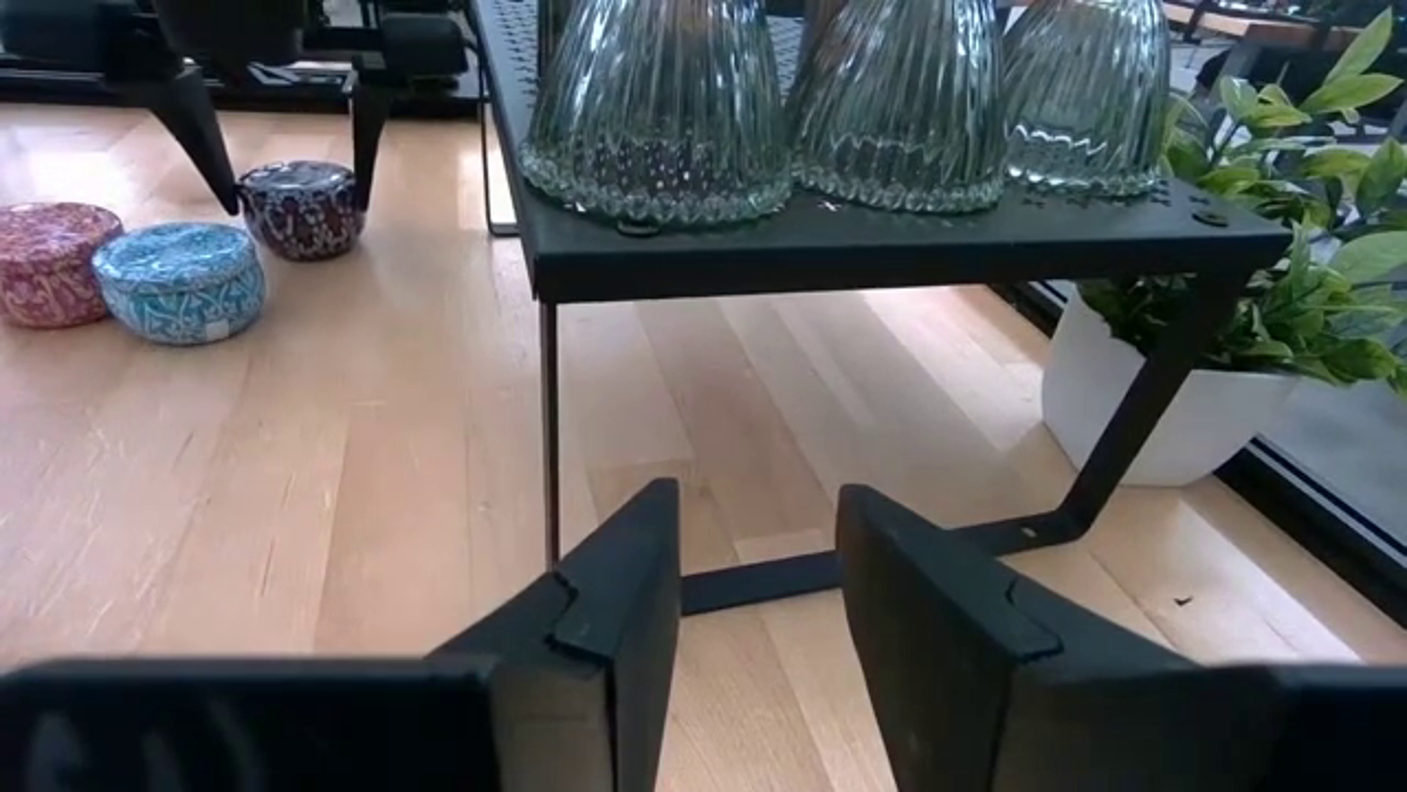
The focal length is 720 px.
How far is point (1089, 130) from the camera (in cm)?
19.9
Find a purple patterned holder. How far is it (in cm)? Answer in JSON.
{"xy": [304, 218], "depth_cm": 38.3}
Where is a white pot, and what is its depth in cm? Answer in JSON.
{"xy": [1223, 408], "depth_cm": 27.9}
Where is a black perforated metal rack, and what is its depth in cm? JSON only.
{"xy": [827, 245], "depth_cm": 16.2}
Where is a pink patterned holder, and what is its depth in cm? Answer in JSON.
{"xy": [56, 234], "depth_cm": 31.8}
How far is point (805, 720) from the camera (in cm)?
21.3
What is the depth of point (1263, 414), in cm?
27.9
